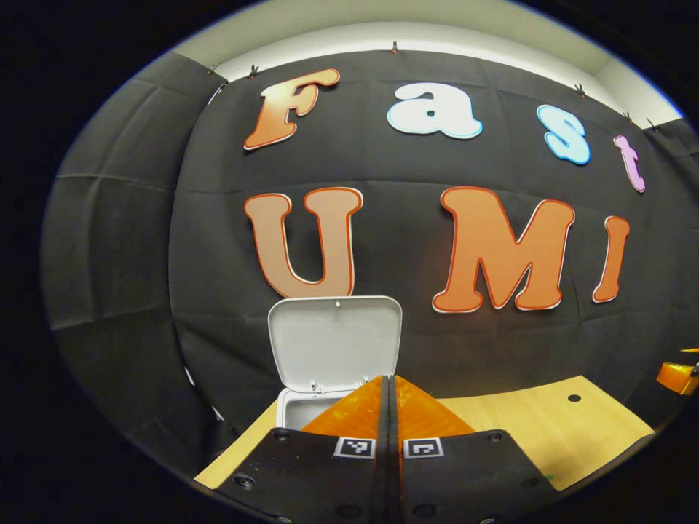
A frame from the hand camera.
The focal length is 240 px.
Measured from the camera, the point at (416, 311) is 529 millimetres away.
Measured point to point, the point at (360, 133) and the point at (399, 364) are 706 millimetres apart.
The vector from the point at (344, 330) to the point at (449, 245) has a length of 310 millimetres.
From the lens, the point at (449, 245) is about 481 millimetres away.
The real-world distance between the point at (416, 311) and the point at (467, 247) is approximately 210 millimetres.
